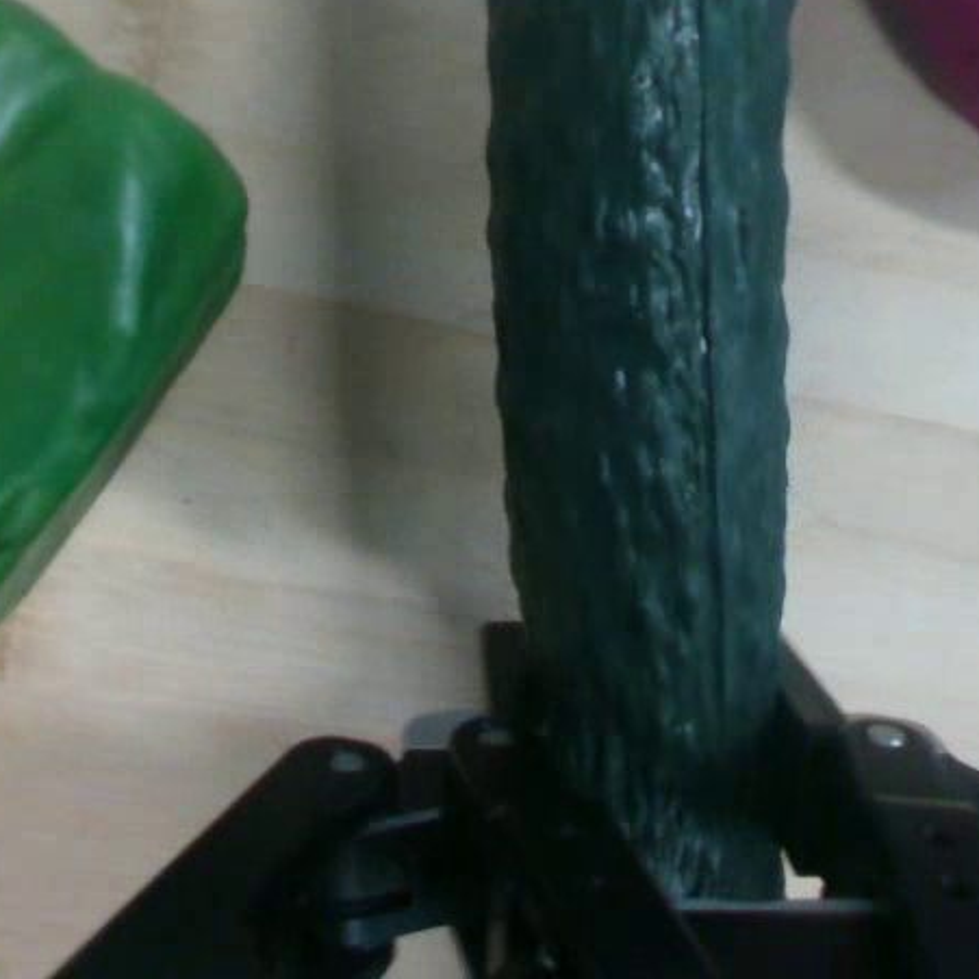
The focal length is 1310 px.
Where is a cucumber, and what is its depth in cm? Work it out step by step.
Pixel: (647, 372)
Edge pixels: (500, 418), (789, 418)
Size in the image = 789 - 500 = 289 px
Physical size: about 3.2 cm
Distance = focal length * physical size / size in the image = 1310 * 3.2 / 289 = 14.5 cm
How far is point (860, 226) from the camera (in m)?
0.239
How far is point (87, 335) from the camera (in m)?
0.180
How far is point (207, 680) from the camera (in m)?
0.229
